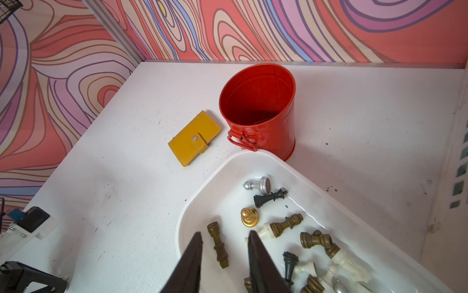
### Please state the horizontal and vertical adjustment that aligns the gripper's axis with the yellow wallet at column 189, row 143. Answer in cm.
You'd move 8 centimetres left and 6 centimetres down.

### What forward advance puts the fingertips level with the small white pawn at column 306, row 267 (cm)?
5 centimetres from the fingertips.

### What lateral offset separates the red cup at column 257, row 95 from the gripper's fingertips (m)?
Maybe 0.05 metres right.

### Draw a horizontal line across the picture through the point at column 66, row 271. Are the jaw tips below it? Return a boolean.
False.

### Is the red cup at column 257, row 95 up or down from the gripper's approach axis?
Go up.

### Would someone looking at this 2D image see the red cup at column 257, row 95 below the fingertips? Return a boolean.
False.

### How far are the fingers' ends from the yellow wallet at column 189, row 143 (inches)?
I estimate 11 inches.

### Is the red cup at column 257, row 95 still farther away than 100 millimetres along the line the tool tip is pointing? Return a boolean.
True

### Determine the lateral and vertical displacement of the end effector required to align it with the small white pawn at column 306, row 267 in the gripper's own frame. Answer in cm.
You'd move 9 centimetres right and 12 centimetres down.

